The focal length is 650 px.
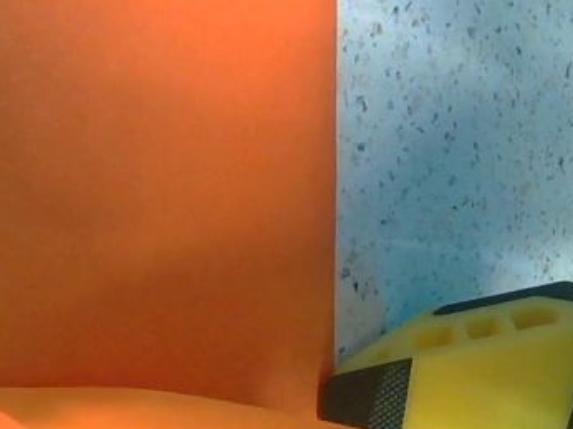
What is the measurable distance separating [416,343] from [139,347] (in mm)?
72

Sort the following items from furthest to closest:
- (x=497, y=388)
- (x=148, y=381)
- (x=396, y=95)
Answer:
(x=396, y=95) > (x=497, y=388) > (x=148, y=381)

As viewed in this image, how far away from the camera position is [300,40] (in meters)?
0.146

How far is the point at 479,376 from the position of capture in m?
0.151

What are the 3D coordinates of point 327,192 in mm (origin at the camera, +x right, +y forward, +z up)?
(9, 156, 5)

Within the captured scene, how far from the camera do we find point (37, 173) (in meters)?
0.106

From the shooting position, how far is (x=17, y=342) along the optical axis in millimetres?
106

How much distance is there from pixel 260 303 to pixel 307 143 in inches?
1.50

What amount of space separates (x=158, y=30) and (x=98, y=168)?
1.12 inches

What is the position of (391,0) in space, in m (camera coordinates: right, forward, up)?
(0.026, 0.169, 0.054)

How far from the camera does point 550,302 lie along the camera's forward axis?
0.533 ft

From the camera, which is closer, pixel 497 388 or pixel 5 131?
pixel 5 131

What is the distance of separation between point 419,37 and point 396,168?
35mm

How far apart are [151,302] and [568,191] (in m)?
0.181

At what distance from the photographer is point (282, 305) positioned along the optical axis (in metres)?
0.148

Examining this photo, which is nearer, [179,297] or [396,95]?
[179,297]

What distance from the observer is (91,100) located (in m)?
0.112

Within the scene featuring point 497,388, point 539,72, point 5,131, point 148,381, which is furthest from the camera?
point 539,72

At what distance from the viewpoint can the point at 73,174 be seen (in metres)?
0.110

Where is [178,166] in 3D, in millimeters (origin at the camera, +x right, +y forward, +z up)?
(-21, 125, 9)

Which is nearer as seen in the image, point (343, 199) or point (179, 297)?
point (179, 297)

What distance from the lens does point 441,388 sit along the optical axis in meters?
0.152

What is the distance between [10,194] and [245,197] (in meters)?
0.051
